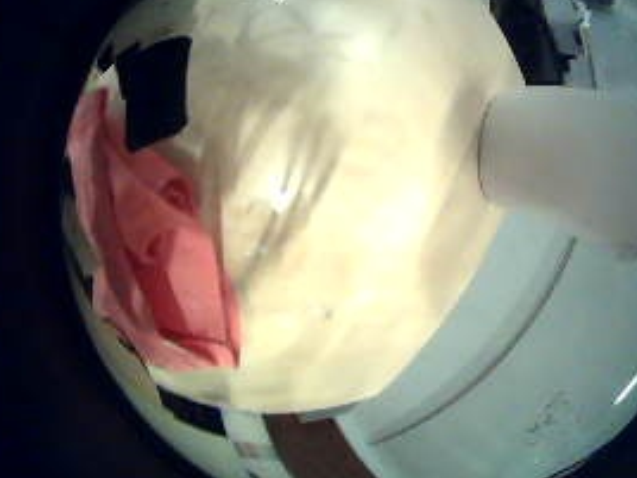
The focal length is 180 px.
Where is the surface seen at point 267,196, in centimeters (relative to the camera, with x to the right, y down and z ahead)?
(-3.3, -2.5, 11.4)

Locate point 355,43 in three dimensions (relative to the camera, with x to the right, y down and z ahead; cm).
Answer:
(1.1, -12.3, 7.1)

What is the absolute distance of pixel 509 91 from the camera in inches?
2.88

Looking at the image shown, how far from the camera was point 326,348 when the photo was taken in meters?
0.210

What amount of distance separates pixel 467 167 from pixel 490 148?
0.035 meters

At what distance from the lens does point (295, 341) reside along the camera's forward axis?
18.9 cm

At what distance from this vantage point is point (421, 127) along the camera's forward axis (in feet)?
0.345

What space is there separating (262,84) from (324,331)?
218 millimetres

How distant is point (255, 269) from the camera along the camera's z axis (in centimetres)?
13.8

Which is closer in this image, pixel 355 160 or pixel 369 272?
pixel 355 160

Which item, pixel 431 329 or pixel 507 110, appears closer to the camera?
pixel 507 110

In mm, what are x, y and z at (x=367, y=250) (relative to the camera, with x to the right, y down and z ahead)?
(41, 11, 152)

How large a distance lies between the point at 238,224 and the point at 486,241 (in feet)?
1.094

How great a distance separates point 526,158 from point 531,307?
0.687 meters

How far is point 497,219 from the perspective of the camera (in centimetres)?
19.5

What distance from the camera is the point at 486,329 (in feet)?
1.564

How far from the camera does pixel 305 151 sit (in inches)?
4.10

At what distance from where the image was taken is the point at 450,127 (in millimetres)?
107

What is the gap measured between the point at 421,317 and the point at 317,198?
0.828 feet

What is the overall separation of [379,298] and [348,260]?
71mm

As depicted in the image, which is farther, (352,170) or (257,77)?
(352,170)
